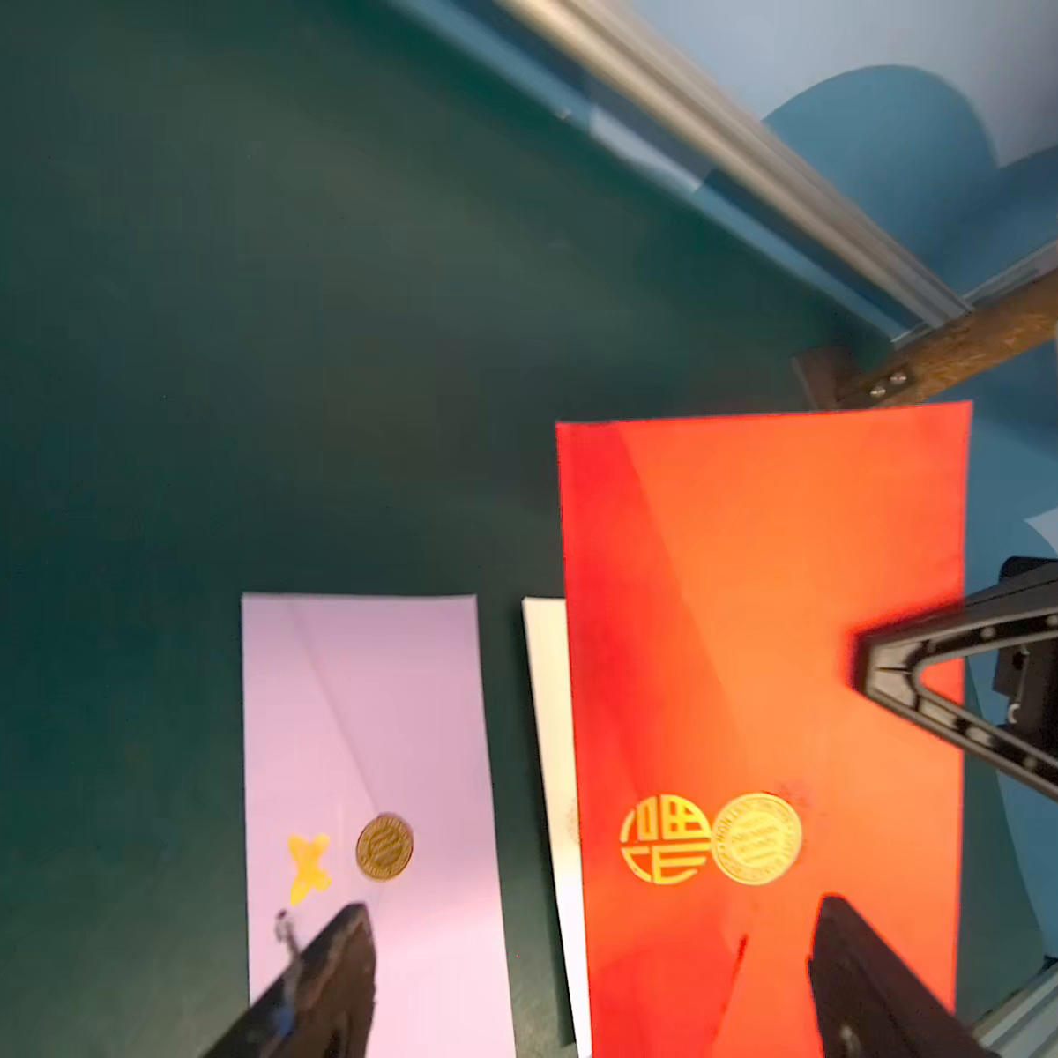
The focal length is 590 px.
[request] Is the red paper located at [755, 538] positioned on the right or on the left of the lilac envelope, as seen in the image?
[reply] right
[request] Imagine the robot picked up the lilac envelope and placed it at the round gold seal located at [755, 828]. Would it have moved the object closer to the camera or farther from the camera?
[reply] closer
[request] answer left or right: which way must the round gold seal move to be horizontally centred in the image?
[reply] left
